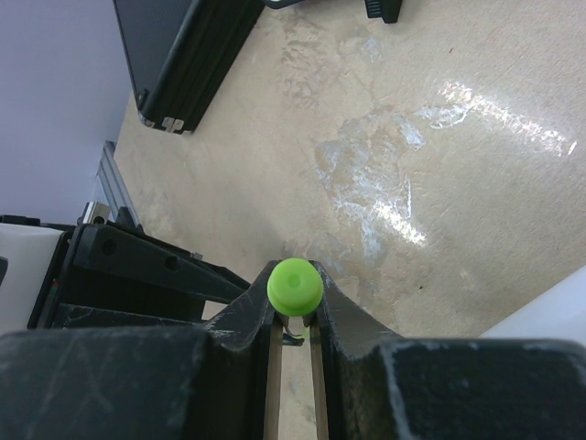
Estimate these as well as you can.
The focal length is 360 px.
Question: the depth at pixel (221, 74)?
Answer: 0.381 meters

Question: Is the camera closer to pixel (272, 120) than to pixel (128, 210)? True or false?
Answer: true

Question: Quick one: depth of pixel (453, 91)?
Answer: 0.199 meters

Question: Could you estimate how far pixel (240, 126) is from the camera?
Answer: 0.359 meters

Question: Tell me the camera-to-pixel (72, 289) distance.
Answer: 0.168 meters

